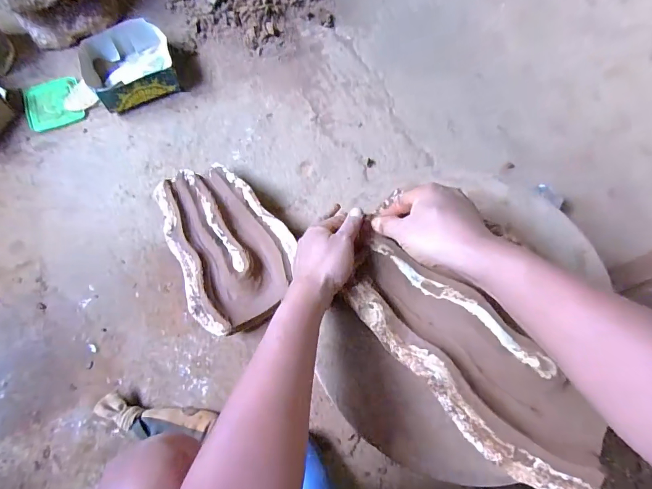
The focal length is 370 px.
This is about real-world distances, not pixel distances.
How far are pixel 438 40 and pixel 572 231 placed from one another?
0.674m

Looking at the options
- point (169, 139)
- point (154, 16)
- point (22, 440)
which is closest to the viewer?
point (22, 440)

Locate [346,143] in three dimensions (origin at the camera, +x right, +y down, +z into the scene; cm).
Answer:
(4.3, -23.4, 87.4)

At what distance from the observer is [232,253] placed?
0.725 m

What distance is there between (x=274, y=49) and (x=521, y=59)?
611 millimetres

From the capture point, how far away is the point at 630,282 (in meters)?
0.817

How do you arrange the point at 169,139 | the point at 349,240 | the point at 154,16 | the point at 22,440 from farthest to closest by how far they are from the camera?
the point at 154,16
the point at 169,139
the point at 22,440
the point at 349,240

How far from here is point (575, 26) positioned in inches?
39.35

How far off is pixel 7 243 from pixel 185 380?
1.638ft

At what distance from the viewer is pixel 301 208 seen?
0.821 meters

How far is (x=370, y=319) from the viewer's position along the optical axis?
43.2 cm

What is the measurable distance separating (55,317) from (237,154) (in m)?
0.511

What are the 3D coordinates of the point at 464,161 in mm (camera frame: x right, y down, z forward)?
(312, -188, 880)

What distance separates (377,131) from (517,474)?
2.330 ft

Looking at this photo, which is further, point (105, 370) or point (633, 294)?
point (633, 294)

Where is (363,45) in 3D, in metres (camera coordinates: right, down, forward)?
(0.089, -0.506, 0.966)

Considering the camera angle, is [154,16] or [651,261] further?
[154,16]

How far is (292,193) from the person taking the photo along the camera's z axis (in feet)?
2.718

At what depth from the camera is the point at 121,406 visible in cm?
63.9

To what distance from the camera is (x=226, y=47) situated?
0.923 m

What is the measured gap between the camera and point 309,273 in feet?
1.308

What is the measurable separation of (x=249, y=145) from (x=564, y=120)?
2.425 feet

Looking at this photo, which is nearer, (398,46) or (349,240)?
(349,240)
